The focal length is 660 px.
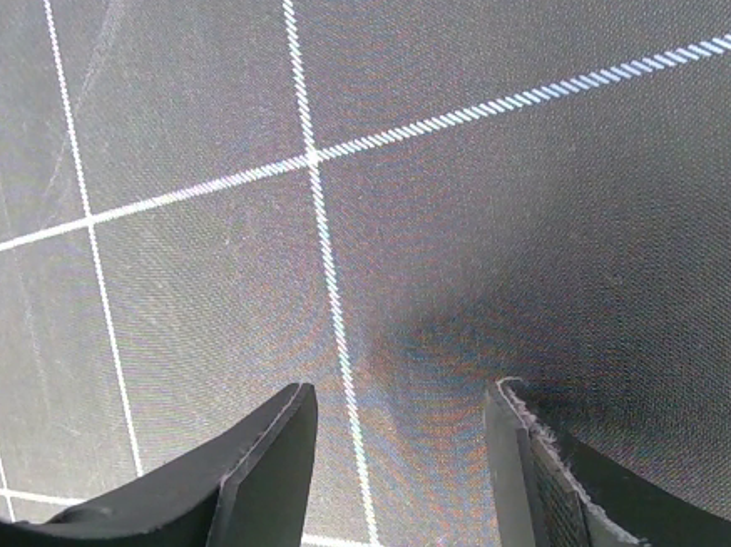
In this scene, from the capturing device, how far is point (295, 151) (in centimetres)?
17.7

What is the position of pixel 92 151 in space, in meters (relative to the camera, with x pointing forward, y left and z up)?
(0.230, 0.091, 0.041)

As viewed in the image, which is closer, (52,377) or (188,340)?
(188,340)

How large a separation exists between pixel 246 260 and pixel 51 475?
15.7cm

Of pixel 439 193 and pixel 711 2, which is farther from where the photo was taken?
pixel 439 193

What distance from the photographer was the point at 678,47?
0.119 metres

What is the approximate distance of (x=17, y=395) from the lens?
286mm

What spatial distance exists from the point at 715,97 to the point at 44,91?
0.218 m

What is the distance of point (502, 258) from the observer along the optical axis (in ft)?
0.476

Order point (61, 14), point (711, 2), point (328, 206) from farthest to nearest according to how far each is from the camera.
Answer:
point (61, 14) > point (328, 206) > point (711, 2)

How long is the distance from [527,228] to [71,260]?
178 mm

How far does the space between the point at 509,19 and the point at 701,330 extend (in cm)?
7.5

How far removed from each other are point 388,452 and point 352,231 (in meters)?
0.059

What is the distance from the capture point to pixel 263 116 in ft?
0.598

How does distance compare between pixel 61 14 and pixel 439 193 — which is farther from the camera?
pixel 61 14

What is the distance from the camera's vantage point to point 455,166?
15.0cm

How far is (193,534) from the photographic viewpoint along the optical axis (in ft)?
0.226

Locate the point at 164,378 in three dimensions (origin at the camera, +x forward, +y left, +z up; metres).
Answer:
(0.223, 0.067, -0.036)

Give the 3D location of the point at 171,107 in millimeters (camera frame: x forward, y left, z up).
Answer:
(204, 58, 49)

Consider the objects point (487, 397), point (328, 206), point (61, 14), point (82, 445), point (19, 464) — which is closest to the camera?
point (487, 397)

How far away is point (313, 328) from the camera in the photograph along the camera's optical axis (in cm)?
18.1

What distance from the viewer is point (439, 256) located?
15.5 cm

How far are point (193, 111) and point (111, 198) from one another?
0.166 feet
